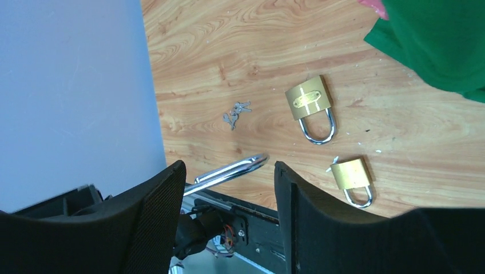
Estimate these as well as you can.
[INFO] the brass padlock at [307, 96] offset from gripper (L/R): 10.7 cm to the right
[INFO] the brass padlock at [307, 96] camera distance: 37.3 cm
